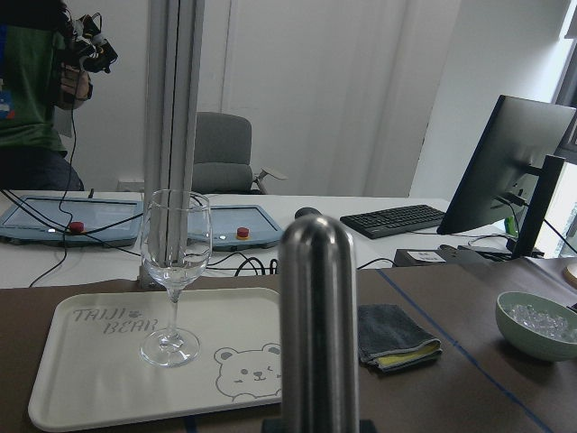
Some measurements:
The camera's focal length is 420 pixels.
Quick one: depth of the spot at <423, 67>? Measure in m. 2.232 m
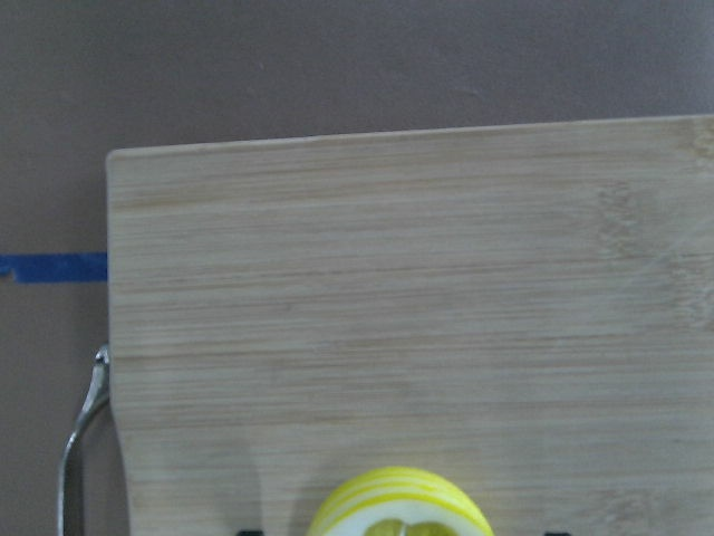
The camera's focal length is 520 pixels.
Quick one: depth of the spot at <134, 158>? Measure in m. 0.164 m
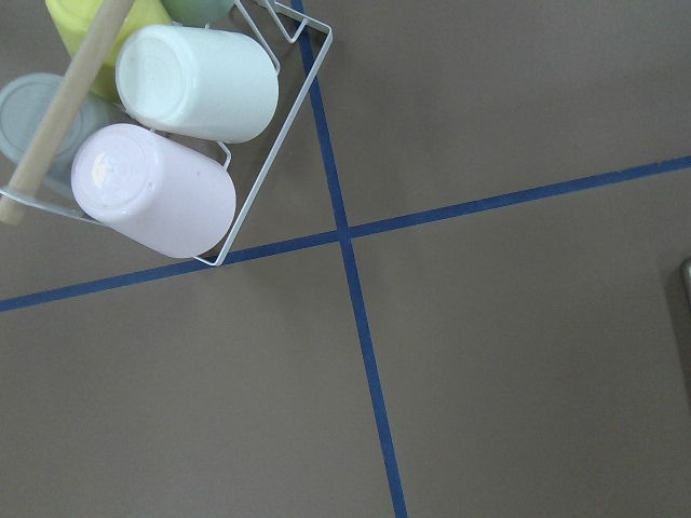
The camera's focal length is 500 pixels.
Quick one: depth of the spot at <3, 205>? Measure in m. 0.263 m
